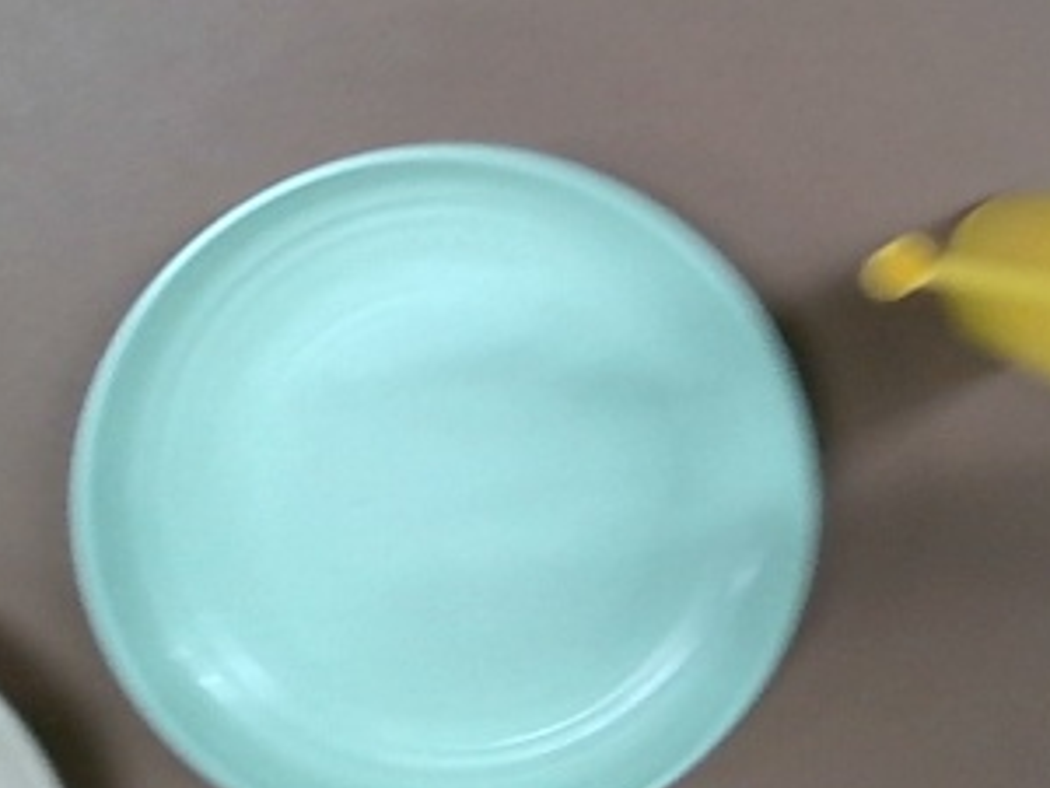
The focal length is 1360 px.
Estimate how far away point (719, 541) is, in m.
0.390
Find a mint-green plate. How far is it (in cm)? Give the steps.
Pixel: (449, 471)
Endpoints: (71, 499), (817, 499)
Size in the image = 817 - 71 = 746 px
Actual size ≈ 20.0 cm
Distance = focal length × actual size / size in the image = 1360 × 20.0 / 746 = 36.5 cm
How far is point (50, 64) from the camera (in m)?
0.367
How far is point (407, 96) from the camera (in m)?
0.375
